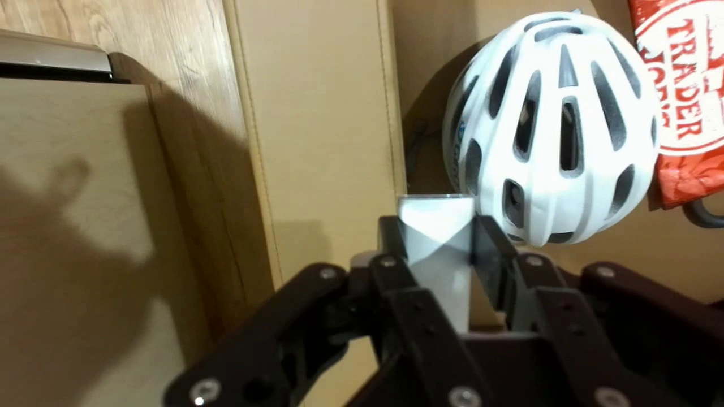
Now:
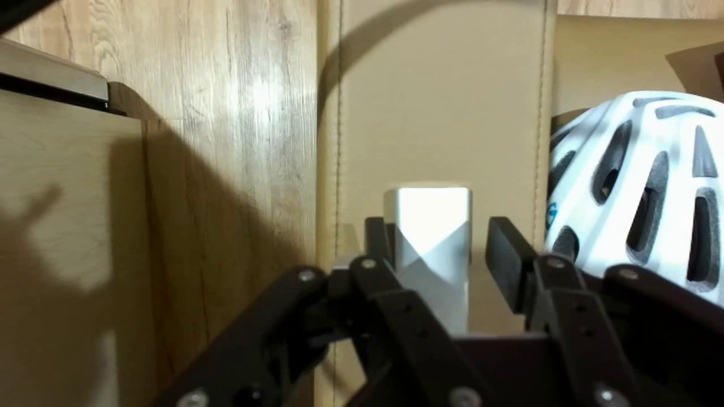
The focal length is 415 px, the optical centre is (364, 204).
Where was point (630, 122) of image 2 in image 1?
[516, 46]
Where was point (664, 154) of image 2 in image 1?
[538, 71]
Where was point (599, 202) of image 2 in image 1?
[493, 117]
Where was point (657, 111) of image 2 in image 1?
[537, 34]
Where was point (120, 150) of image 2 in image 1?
[131, 115]
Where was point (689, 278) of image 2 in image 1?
[564, 168]
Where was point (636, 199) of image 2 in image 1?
[517, 111]
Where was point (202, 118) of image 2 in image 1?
[197, 76]
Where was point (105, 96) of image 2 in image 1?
[108, 68]
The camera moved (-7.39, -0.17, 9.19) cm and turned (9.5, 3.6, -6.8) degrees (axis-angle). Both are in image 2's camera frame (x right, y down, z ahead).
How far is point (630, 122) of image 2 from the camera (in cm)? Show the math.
In image 1: (516, 46)
Lens distortion: small
With the camera's turn undone = (516, 46) rotated by (-9.5, -3.6, 6.8) degrees = (494, 139)
Shift in x = 494 − 630 = -136 px
Pixels from centre = 494 − 364 = 130 px
Depth = (focal length × move right − pixels from centre × move ahead) / shift = (415 × (-7.39) − 130 × 9.19) / (-136) = (-3066.85 − 1194.7) / (-136) = -4261.55 / (-136) = 31.3 cm
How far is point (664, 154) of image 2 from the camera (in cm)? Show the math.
In image 1: (538, 71)
Lens distortion: small
With the camera's turn undone = (538, 71) rotated by (-9.5, -3.6, 6.8) degrees = (513, 164)
Shift in x = 513 − 664 = -151 px
Pixels from centre = 513 − 364 = 149 px
Depth = (focal length × move right − pixels from centre × move ahead) / shift = (415 × (-7.39) − 149 × 9.19) / (-151) = (-3066.85 − 1369.31) / (-151) = -4436.16 / (-151) = 29.4 cm
